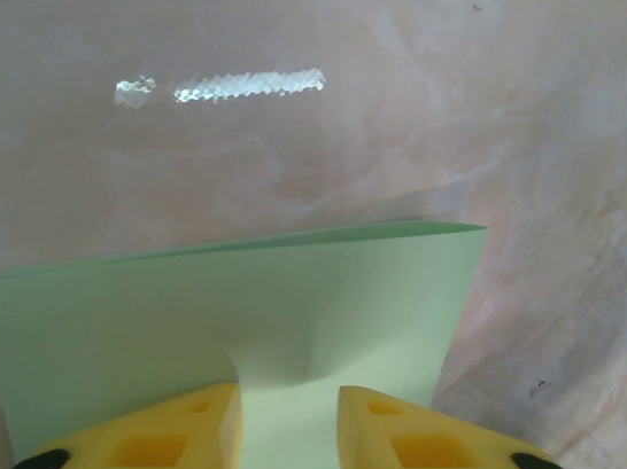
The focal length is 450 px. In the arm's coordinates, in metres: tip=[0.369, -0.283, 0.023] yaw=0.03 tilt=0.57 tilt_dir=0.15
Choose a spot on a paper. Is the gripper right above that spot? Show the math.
Paper: at (297, 317)
Spot straight below the gripper: (277, 390)
Error right in the image ≈ 0.005 m
Error up in the image ≈ 0.018 m
Image right, in the arm's axes = (cos(yaw), sin(yaw)) = (cos(0.03), sin(0.03)) = (1.000, 0.030)
Image up, in the arm's axes = (-sin(yaw), cos(yaw)) = (-0.030, 1.000)
Move = error right × image right + error up × image up = 0.005 × (1.000, 0.030) + 0.018 × (-0.030, 1.000) = (0.004, 0.018) m
New position = tip + move = (0.369, -0.283) + (0.004, 0.018) = (0.373, -0.265) m
Length of the move = √(0.004² + 0.018²) = 0.018 m
Lined up (within 0.02 m)? 0.018 < 0.02, so yes
